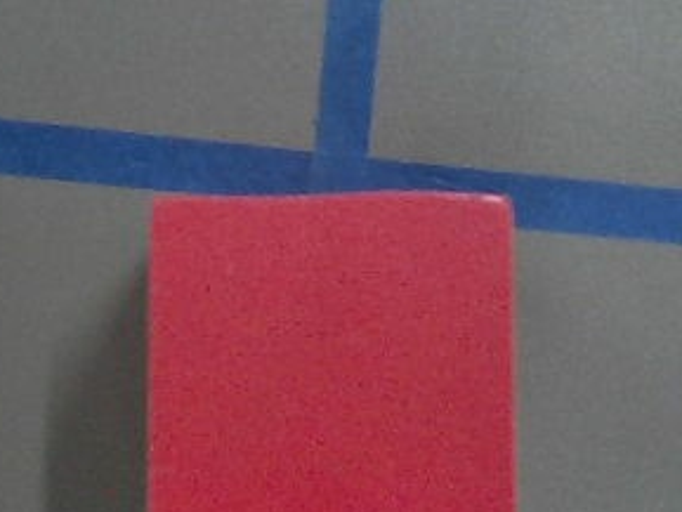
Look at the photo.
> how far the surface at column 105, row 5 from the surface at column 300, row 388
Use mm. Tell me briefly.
Straight line: 88 mm.
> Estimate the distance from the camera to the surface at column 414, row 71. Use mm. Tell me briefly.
Approximately 201 mm.
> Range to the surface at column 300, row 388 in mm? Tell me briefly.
148 mm, roughly.
